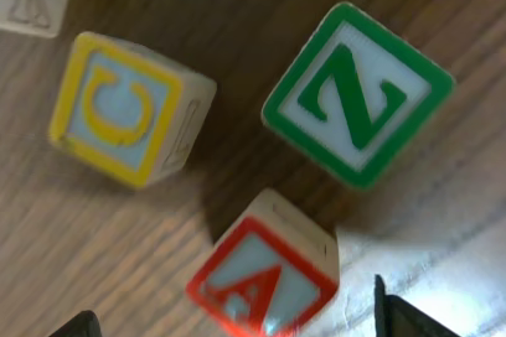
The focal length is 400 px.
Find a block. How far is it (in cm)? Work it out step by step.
Location: (361, 91)
Endpoints: (313, 158), (399, 39)
Size in pixels = √((399 - 313)² + (158 - 39)²) = 147 px
Physical size ≈ 3.0 cm
Distance = focal length × physical size / size in pixels = 400 × 3.0 / 147 = 8.2 cm
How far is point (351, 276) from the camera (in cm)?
12.5
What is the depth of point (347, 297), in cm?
12.7
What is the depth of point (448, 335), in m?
0.074
